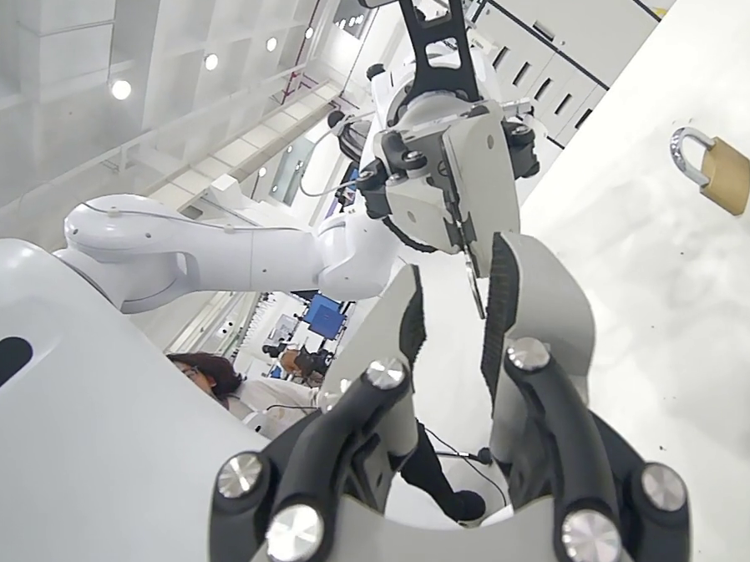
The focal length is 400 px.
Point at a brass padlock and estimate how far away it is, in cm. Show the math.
Location: (717, 168)
Edge pixels: (670, 137), (749, 194)
Apparent span = √((749 - 670)² + (194 - 137)²) = 97 px
True span ≈ 6.3 cm
Distance from the camera = focal length · true span / apparent span = 400 · 6.3 / 97 = 26.0 cm
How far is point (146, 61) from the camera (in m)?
3.959
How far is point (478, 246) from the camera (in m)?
0.174
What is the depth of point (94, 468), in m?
0.270
